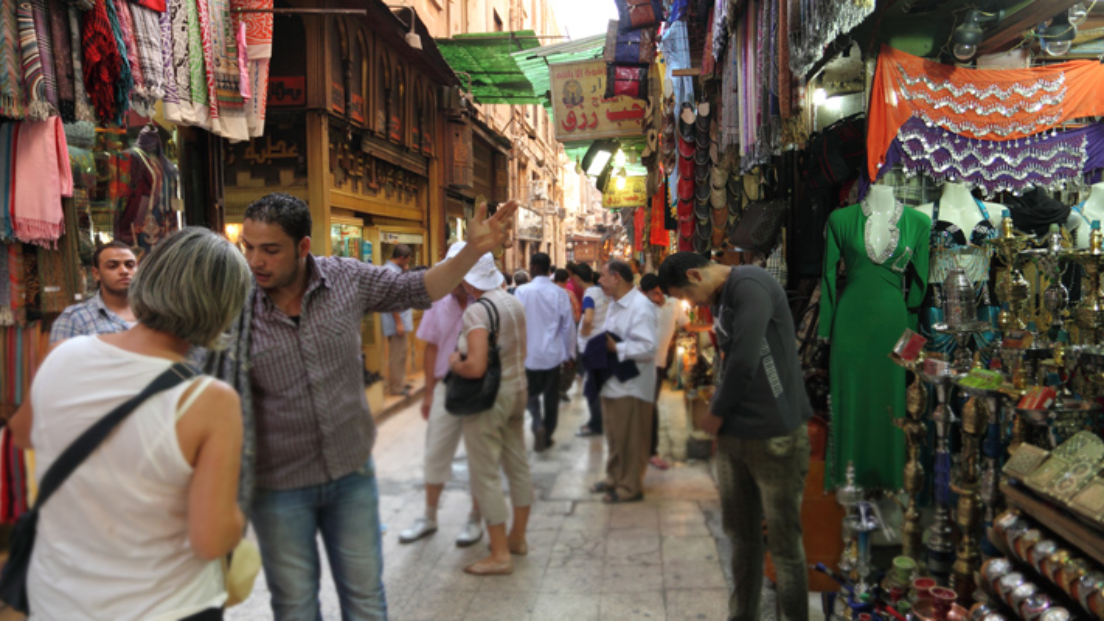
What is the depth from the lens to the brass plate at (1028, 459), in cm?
217.4
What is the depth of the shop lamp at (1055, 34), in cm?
435.9
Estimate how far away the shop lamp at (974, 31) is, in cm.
389.1
